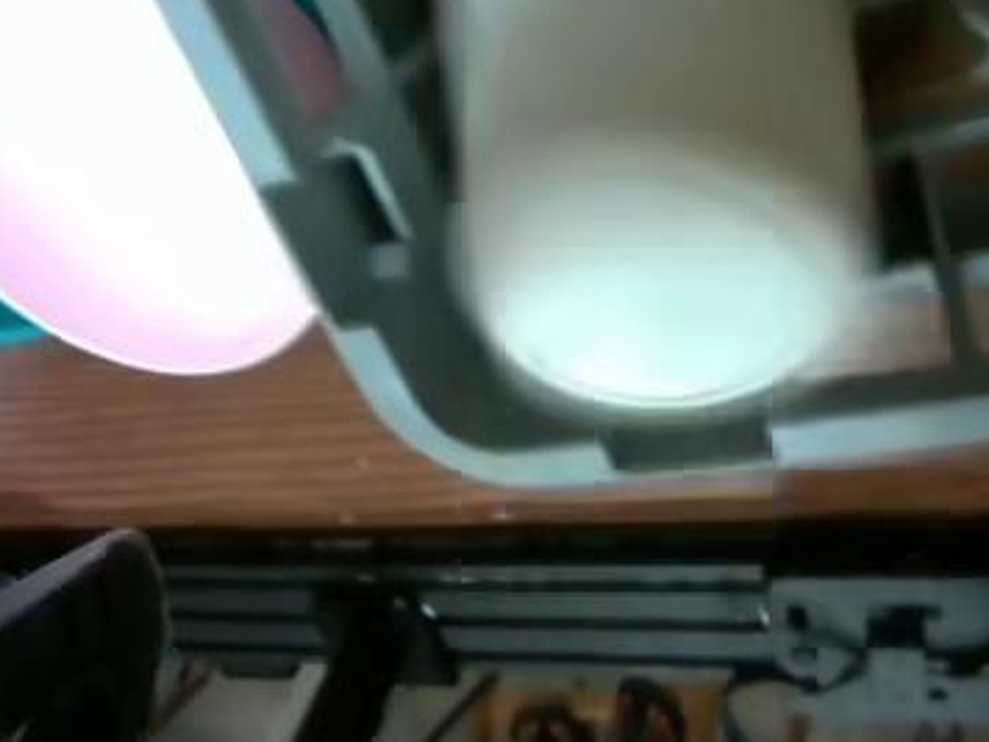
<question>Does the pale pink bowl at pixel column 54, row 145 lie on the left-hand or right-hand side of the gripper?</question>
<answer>My answer: left.</answer>
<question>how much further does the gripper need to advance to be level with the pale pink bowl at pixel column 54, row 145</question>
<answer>Around 0.170 meters to go.</answer>
